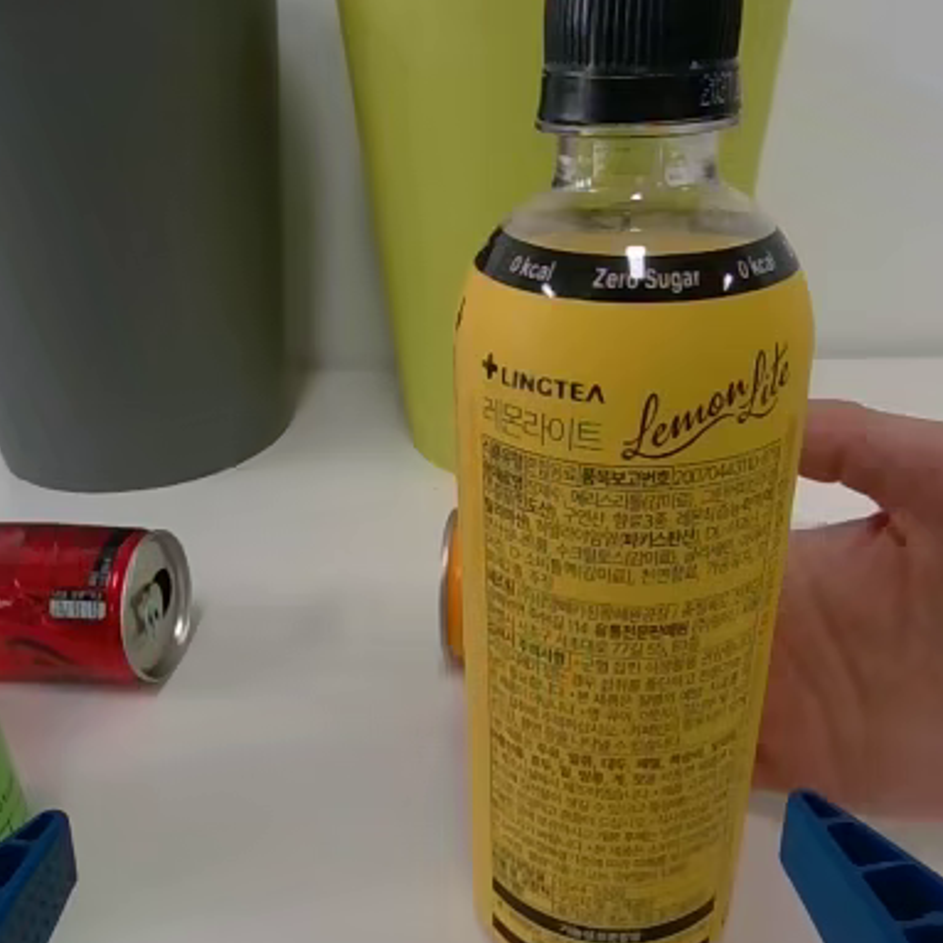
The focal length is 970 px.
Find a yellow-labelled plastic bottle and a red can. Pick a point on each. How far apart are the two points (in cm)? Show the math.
Yellow-labelled plastic bottle: pixel (629, 572), depth ≈ 15.5 cm
Red can: pixel (57, 597), depth ≈ 31.4 cm
Offset in the image plane ≈ 15.4 cm
Depth offset = 31.4 − 15.5 = 15.9 cm
Total distance = √(offset in the image plane² + depth offset²) = √(15.4² + 15.9²) = 22.1 cm
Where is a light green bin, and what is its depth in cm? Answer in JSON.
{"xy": [496, 116], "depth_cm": 36.5}
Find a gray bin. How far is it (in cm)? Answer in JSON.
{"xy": [82, 205], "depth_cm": 39.9}
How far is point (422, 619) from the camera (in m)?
0.369
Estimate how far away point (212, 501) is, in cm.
46.3
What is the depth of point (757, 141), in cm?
40.7
